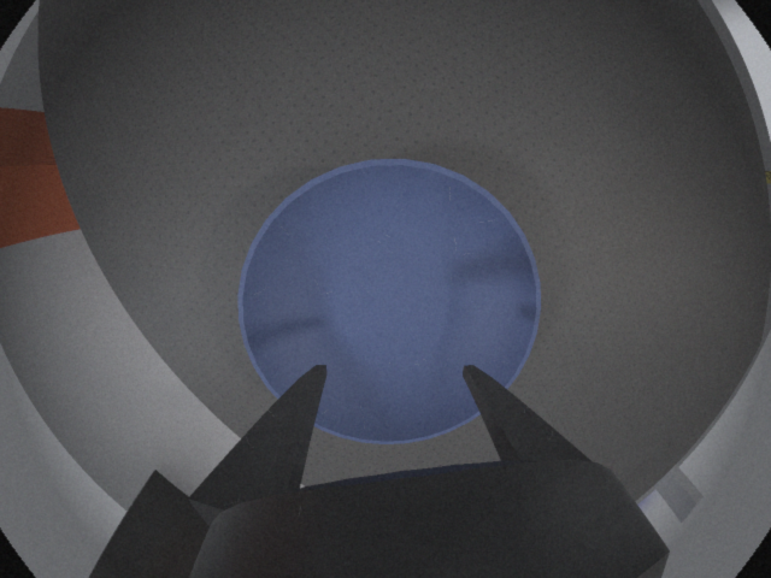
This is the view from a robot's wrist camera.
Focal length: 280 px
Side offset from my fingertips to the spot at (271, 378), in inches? Left: 2.7 in
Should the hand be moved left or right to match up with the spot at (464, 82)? Right
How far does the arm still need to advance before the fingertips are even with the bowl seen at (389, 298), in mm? 57 mm
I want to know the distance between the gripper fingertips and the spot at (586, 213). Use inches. 6.6 in
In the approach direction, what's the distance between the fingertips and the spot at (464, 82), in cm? 5.8 cm
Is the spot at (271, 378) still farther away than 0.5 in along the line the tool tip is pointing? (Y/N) Y
